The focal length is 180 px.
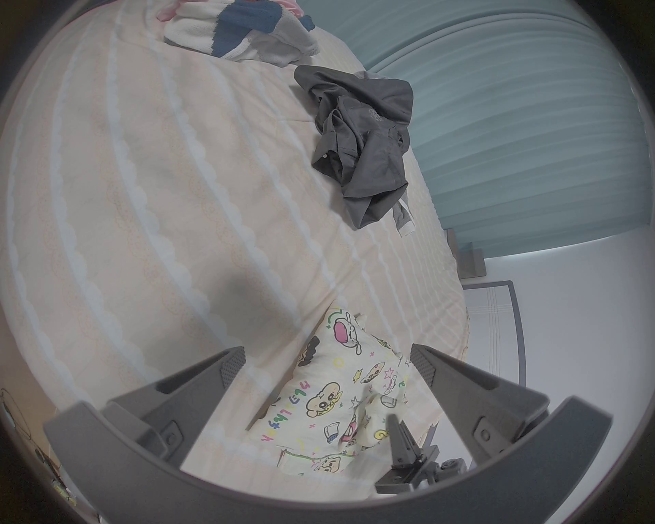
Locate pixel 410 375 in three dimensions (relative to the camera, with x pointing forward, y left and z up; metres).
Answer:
(0.420, -0.238, -0.321)

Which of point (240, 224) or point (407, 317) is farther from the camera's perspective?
point (407, 317)

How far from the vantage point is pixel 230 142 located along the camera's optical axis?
0.573 feet

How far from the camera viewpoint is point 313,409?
151 millimetres

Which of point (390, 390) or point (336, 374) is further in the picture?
point (390, 390)

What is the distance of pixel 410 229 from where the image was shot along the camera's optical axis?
1.497ft

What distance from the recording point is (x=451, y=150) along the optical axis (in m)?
0.933

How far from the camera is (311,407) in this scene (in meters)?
0.150

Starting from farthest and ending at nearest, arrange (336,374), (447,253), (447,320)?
(447,253) > (447,320) > (336,374)

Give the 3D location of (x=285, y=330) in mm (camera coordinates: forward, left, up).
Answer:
(196, 48, -79)

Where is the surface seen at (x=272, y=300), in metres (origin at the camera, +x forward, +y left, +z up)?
(0.191, 0.061, -0.043)

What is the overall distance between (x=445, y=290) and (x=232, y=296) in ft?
2.918

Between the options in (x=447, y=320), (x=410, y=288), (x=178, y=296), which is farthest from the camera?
(x=447, y=320)

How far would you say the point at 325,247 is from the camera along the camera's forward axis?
0.859 feet

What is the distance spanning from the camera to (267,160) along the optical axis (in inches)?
8.26

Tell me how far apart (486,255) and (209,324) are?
1952 millimetres

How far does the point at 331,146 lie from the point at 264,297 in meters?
0.221

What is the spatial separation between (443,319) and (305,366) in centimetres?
71.4

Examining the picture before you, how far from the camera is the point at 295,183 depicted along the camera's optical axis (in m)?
0.238

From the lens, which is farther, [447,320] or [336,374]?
[447,320]

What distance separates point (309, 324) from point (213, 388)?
0.165 m

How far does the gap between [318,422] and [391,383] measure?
20.9cm

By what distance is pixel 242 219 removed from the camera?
180 mm
